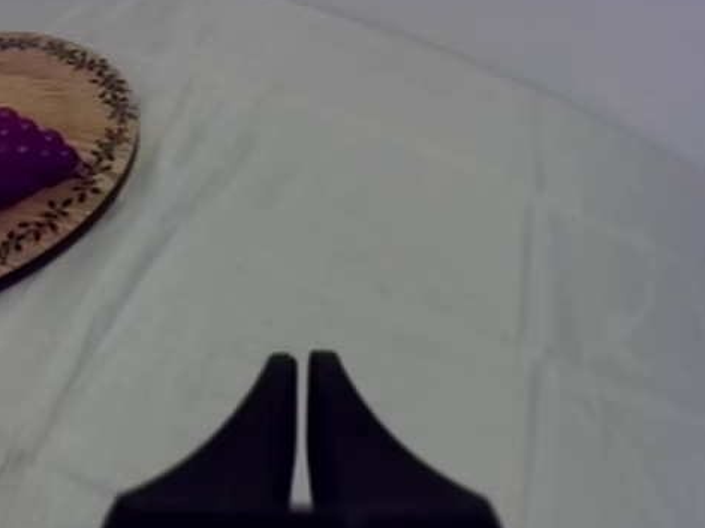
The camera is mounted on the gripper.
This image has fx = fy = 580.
Compare point (499, 220) with point (687, 133): which one is closer to the camera?
Answer:
point (499, 220)
In three-dimensional space, how far apart are point (611, 38) and point (89, 439) (m)? Digits only.
Answer:
0.60
Distance from camera: which is greater, point (24, 501) or point (515, 201)?
Answer:
point (515, 201)
For this image, is the camera closer to point (611, 38) or not, when compared with point (89, 439)?
Answer:
No.
